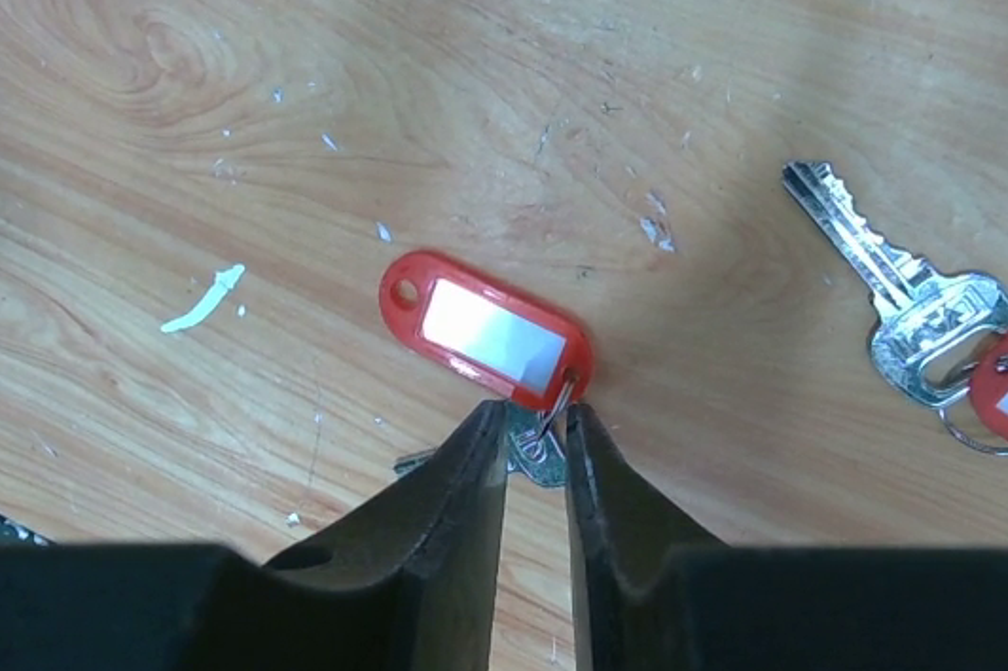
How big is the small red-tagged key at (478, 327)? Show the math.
Real size ≈ 4.9 cm
Endpoints: (382, 279), (587, 381)
Apparent size = √((587 − 382)² + (381 − 279)²) = 229 px
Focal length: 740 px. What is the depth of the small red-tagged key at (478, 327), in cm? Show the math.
Depth = focal length × real size ÷ apparent size = 740 × 4.9 ÷ 229 = 15.8 cm
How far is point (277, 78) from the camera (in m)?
0.15
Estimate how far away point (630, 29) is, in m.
0.13
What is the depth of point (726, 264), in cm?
13.8
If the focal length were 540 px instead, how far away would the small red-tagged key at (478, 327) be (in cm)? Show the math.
Depth = focal length × real size ÷ apparent size = 540 × 4.9 ÷ 229 = 11.6 cm
